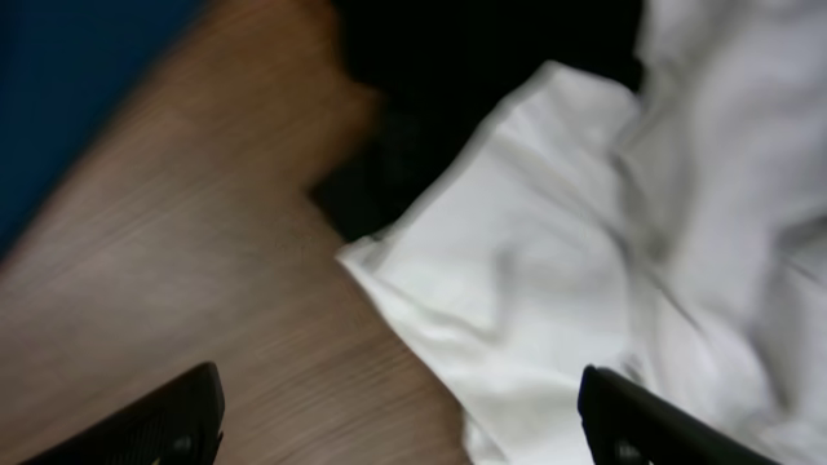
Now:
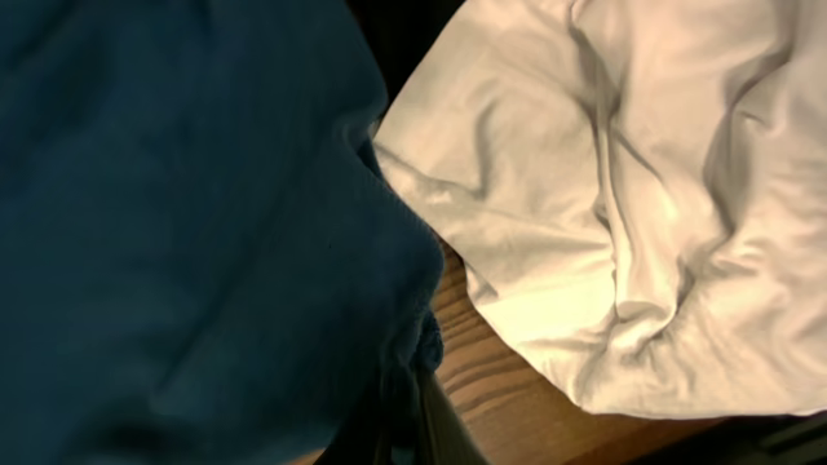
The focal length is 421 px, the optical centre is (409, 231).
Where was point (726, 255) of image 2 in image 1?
[780, 434]
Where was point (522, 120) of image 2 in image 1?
[552, 257]
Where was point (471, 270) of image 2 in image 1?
[473, 424]
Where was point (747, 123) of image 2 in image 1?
[803, 281]
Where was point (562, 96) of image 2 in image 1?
[597, 230]
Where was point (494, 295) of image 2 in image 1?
[499, 455]
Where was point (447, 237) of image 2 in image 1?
[447, 380]
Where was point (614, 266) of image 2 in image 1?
hidden
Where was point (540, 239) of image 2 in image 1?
[561, 393]
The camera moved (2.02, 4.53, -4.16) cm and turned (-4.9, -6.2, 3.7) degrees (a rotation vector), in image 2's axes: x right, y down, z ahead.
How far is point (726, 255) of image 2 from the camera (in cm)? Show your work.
Match in image 1: (780, 434)
Lens distortion: small
With the camera's turn undone = (780, 434) rotated by (4.9, 6.2, -3.7) degrees = (866, 384)
Disparity in x = 866 − 726 = 140 px
Pixels from centre = 866 − 409 = 457 px
Depth = (focal length × move right − pixels from centre × move ahead) / disparity = (421 × 2.02 − 457 × (-4.16)) / 140 = (850.42 − (-1901.12)) / 140 = 2751.54 / 140 = 19.7 cm
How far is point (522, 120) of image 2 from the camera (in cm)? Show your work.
Match in image 1: (552, 257)
Lens distortion: small
With the camera's turn undone = (552, 257) rotated by (4.9, 6.2, -3.7) degrees = (605, 210)
Disparity in y = 210 − 120 = 90 px
Pixels from centre = 210 − 231 = -21 px
Depth = (focal length × move down − pixels from centre × move ahead) / disparity = (421 × 4.53 − (-21) × (-4.16)) / 90 = (1907.13 − 87.36) / 90 = 1819.77 / 90 = 20.2 cm
